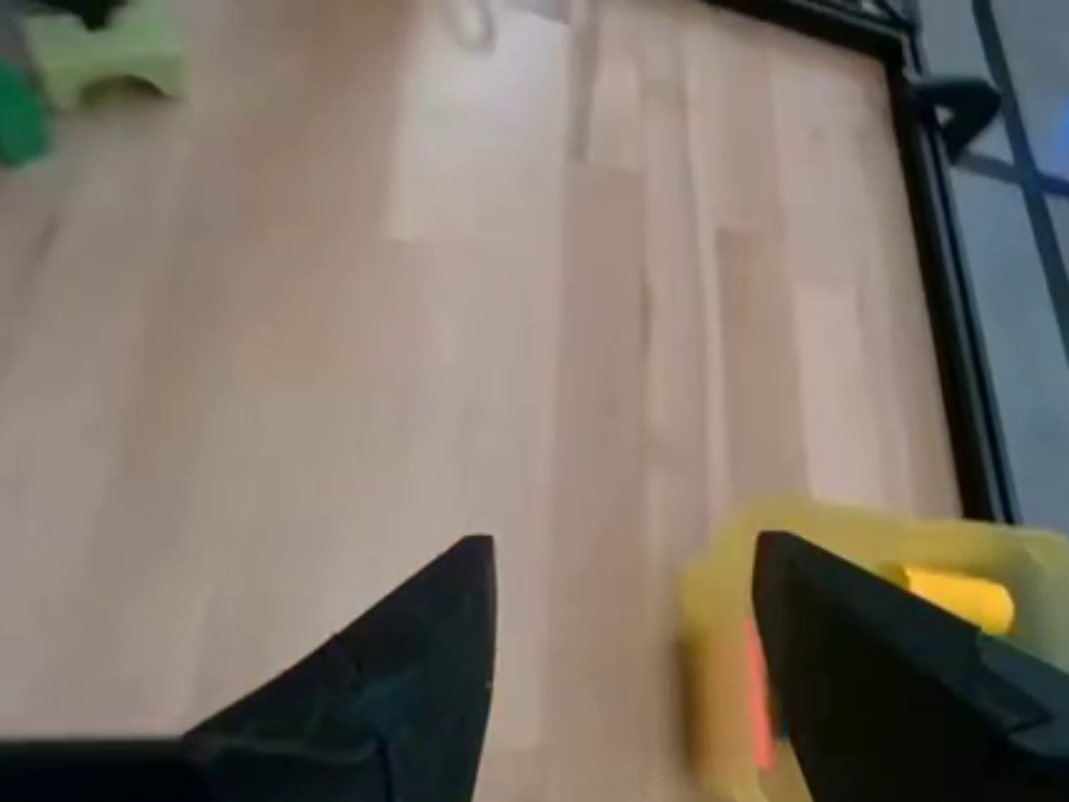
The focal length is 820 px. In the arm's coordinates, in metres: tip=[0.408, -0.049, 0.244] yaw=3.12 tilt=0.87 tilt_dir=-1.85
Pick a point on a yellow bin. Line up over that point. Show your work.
Yellow bin: at (1057, 611)
Spot straight below the gripper: (389, 767)
Gap right in the image ~ 0.301 m
Gap up in the image ~ 0.075 m
Image right, in the arm's axes = (cos(yaw), sin(yaw)) = (cos(3.12), sin(3.12)) = (-1.000, 0.022)
Image up, in the arm's axes = (-sin(yaw), cos(yaw)) = (-0.022, -1.000)
Move = gap right * image right + gap up * image up = 0.301 * (-1.000, 0.022) + 0.075 * (-0.022, -1.000) = (-0.303, -0.068) m
Target = tip + move = (0.408, -0.049) + (-0.303, -0.068) = (0.105, -0.117) m
Distance to move = sqrt((-0.303)**2 + (-0.068)**2) = 0.311 m
Already lined up (within 0.02 m)? 0.311 >= 0.02, so no
